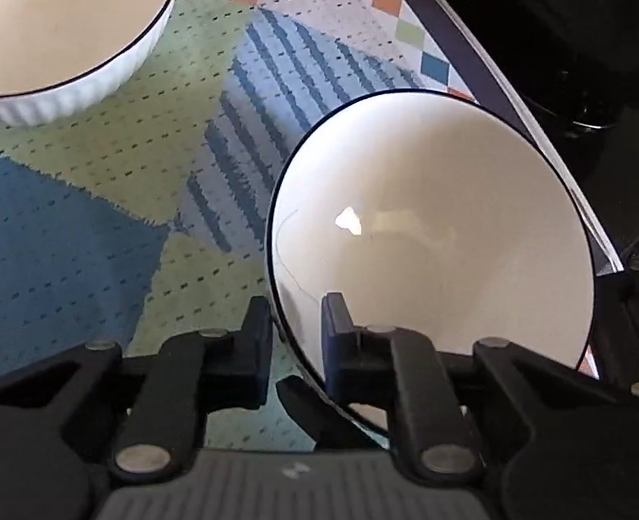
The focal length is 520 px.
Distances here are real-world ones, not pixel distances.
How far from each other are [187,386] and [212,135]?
15.0cm

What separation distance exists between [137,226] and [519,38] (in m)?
0.253

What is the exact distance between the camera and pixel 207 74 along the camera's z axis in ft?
0.717

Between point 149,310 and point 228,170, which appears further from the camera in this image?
point 228,170

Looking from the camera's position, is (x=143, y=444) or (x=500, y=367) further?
(x=500, y=367)

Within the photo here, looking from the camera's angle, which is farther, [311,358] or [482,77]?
[482,77]

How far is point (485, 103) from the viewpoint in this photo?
261mm

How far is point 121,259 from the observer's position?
0.187m

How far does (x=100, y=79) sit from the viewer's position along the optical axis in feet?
0.487

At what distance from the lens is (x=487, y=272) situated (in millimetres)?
186

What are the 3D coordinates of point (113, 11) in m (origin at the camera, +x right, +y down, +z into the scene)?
(-0.079, -0.094, 0.172)

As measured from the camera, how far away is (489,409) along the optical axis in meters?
0.089

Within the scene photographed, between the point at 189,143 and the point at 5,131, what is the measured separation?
0.081 metres

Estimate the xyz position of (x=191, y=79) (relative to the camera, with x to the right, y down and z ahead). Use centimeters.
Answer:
(-5.6, -7.9, 21.5)

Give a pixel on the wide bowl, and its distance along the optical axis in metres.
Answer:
[434,230], 0.191 metres

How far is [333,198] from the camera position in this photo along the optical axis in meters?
0.175

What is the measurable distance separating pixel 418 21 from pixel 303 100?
94mm

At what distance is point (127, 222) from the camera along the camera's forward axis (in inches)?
7.54
